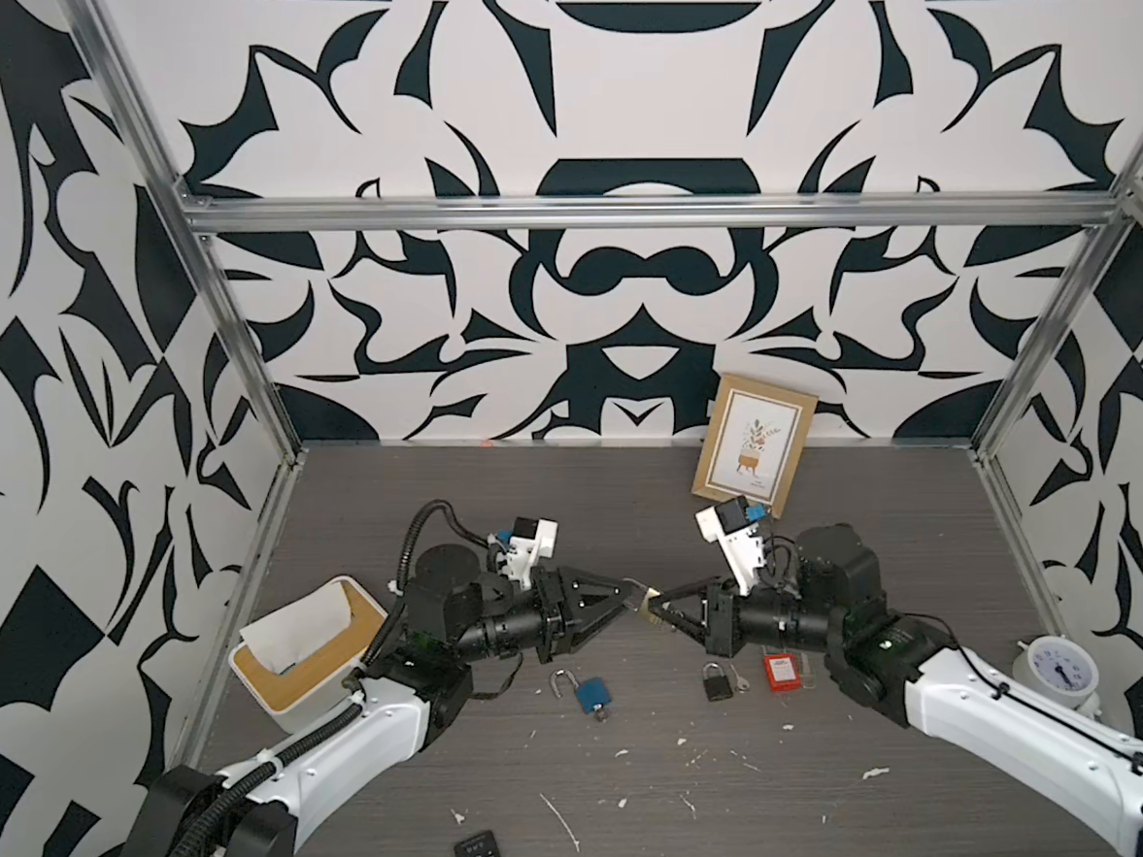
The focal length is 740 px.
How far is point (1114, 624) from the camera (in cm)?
97.6
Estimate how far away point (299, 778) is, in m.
0.484
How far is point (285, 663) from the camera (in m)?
0.917
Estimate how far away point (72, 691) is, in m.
0.766
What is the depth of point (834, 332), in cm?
113.9
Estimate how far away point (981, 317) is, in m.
1.113
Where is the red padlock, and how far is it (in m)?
(782, 672), 0.961 m
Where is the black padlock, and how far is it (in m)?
(717, 684), 0.963 m
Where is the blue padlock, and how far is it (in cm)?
(593, 695), 95.2 cm
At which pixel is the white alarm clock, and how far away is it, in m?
(1058, 667), 0.948 m
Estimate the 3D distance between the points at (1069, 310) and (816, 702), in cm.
67.6
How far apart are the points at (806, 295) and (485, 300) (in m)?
0.473
